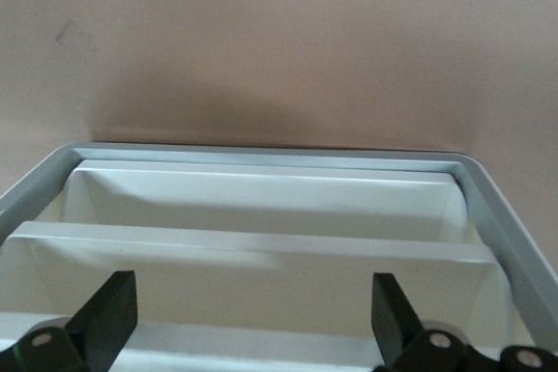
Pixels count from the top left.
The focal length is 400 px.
> How much more must the gripper move forward for its fingers to be level with the cream drawer fronts seen at (255,253), in centimetres?
3.6 cm.
> Looking through the gripper camera, what's the vertical distance between the gripper's aim line and the cream drawer fronts seen at (255,253), in centimetres?
Up by 0.4 cm.
